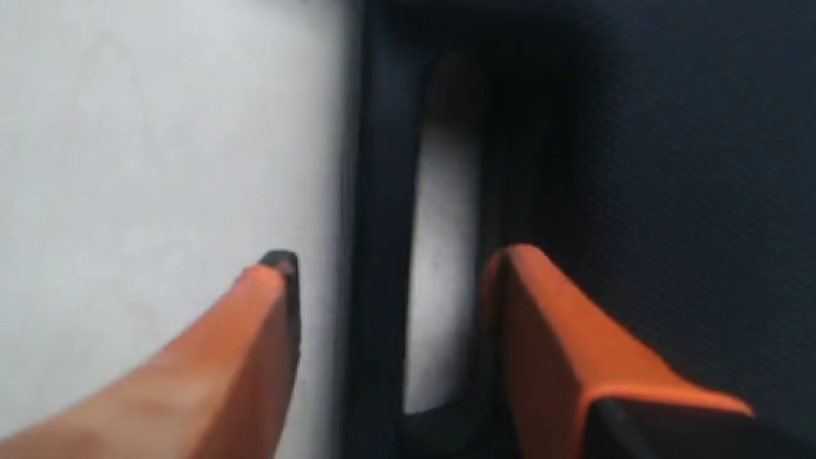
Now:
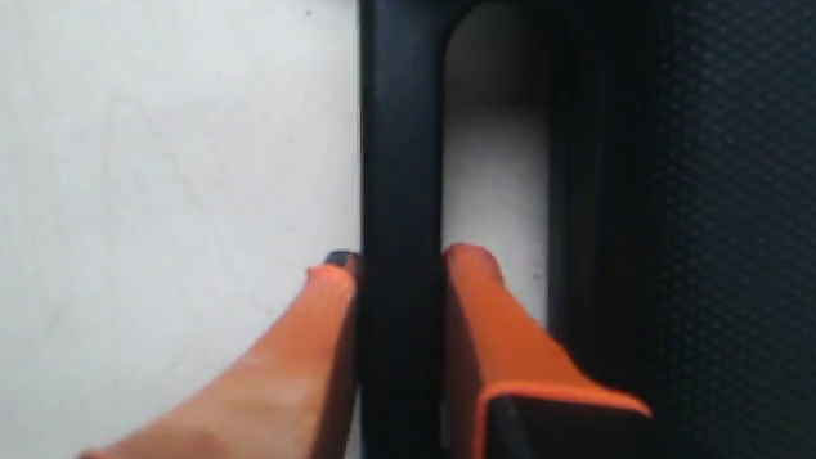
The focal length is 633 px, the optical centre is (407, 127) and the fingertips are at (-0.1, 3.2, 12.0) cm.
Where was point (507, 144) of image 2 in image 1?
[454, 158]
